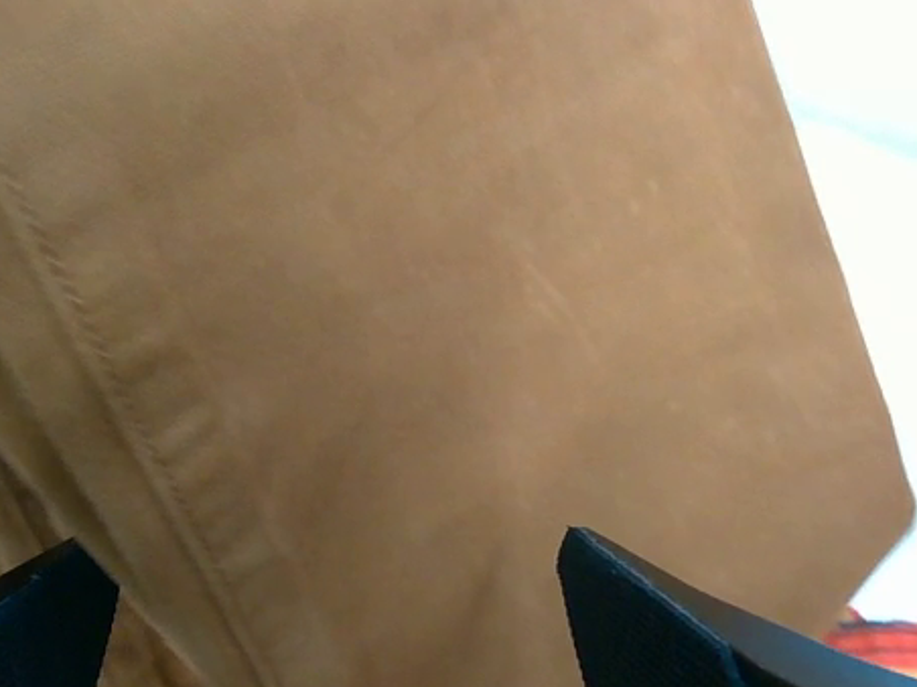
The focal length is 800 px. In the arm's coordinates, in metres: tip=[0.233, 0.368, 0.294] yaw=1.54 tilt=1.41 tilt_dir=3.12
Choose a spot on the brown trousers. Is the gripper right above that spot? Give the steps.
Brown trousers: at (360, 264)
Where the gripper would land: (341, 541)
Error right in the picture ~ 0.006 m
Error up in the picture ~ 0.035 m
Picture right, in the arm's axes = (cos(yaw), sin(yaw)) = (cos(1.54), sin(1.54)) = (0.031, 1.000)
Picture up, in the arm's axes = (-sin(yaw), cos(yaw)) = (-1.000, 0.031)
Move = error right * picture right + error up * picture up = 0.006 * (0.031, 1.000) + 0.035 * (-1.000, 0.031) = (-0.035, 0.007) m
New position = tip + move = (0.233, 0.368) + (-0.035, 0.007) = (0.198, 0.375) m
Length of the move = sqrt((-0.035)**2 + 0.007**2) = 0.036 m
Lined up (within 0.02 m)? 0.036 >= 0.02, so no
